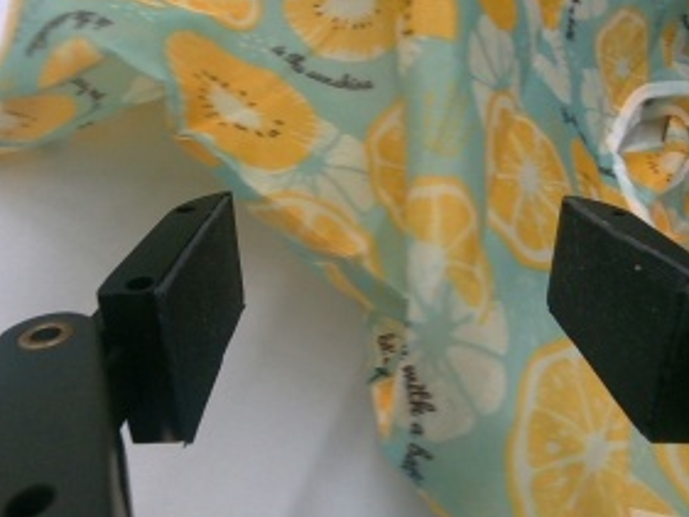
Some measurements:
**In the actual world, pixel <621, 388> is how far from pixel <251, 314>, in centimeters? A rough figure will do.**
15 cm

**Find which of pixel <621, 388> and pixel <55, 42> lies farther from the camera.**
pixel <55, 42>

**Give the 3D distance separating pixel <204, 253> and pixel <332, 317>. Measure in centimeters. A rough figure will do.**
12 cm

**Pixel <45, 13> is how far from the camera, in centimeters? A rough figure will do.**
16 cm

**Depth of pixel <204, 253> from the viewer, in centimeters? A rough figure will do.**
9 cm

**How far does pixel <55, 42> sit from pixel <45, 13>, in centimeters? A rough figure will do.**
1 cm

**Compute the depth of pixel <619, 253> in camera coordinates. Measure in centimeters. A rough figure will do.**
9 cm

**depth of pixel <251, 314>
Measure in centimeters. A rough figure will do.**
21 cm

